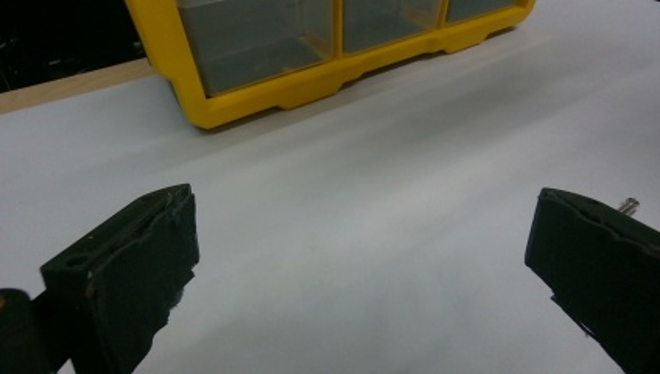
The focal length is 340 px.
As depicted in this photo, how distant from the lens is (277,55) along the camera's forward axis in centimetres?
26.1

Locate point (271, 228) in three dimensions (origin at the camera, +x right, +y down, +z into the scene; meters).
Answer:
(-0.035, 0.025, 0.204)

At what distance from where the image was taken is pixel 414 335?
0.16 meters

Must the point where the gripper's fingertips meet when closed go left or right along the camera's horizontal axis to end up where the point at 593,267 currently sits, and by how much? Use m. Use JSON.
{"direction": "right", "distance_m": 0.038}

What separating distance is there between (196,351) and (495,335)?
14.0cm

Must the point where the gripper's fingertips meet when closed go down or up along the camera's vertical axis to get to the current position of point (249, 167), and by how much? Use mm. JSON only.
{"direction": "up", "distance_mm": 22}

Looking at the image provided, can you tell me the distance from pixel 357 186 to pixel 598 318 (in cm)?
17.1

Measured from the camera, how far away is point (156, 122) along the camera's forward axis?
28.1 centimetres

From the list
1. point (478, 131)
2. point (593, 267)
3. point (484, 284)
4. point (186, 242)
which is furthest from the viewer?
point (478, 131)

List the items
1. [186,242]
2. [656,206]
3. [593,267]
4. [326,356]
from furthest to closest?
[656,206]
[326,356]
[186,242]
[593,267]

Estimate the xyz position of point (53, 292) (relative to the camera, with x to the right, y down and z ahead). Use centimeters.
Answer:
(-4.8, 1.8, 5.8)

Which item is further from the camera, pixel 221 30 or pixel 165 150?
pixel 165 150

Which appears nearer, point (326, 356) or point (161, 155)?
point (326, 356)

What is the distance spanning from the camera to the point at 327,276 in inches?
7.11

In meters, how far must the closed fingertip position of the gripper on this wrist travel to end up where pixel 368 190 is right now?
0.11

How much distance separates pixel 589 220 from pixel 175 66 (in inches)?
9.10

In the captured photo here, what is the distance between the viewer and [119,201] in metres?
0.22

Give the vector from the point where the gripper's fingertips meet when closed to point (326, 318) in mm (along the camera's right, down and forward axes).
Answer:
(-12, 57, 52)

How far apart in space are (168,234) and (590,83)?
1.245ft

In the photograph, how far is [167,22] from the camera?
0.656ft

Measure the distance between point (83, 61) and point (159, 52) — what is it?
5.525 feet

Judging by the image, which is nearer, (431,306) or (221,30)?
(431,306)

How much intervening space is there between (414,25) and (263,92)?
163mm

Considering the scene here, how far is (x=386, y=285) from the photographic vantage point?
176 millimetres

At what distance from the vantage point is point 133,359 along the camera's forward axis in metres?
0.07

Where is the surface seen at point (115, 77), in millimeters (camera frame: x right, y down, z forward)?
(-230, -119, 361)

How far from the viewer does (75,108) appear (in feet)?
0.97
